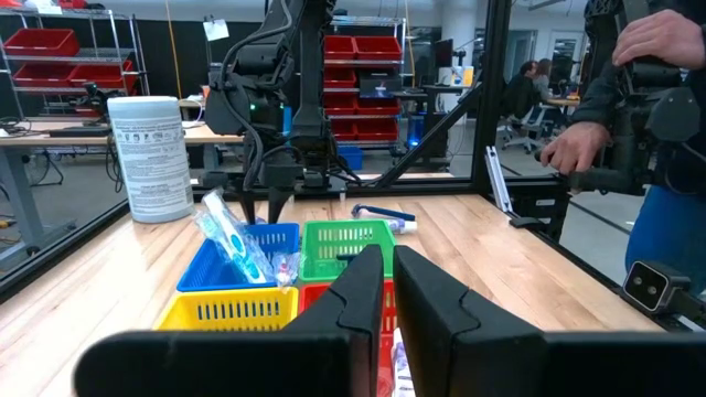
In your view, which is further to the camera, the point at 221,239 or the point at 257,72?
the point at 257,72

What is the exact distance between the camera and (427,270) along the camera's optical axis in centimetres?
8.5

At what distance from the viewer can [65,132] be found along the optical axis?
1848 millimetres

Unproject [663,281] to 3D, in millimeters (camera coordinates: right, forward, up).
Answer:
(321, 369, -83)

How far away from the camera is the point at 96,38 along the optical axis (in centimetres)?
363.4

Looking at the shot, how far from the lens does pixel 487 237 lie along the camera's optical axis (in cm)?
58.0

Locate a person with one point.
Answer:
(660, 40)

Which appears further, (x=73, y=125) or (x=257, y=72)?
(x=73, y=125)

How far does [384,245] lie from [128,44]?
439.6cm

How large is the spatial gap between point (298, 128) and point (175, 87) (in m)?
3.867

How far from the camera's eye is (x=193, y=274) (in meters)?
0.362

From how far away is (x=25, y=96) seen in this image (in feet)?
11.610

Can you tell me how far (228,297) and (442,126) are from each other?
1.890ft

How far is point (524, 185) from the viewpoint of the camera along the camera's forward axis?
78.3 cm

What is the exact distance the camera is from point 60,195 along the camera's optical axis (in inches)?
126.84

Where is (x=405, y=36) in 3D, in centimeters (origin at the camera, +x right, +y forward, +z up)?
(54.0, 388.9, 181.1)

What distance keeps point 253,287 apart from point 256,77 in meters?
0.290

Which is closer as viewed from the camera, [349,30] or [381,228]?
[381,228]
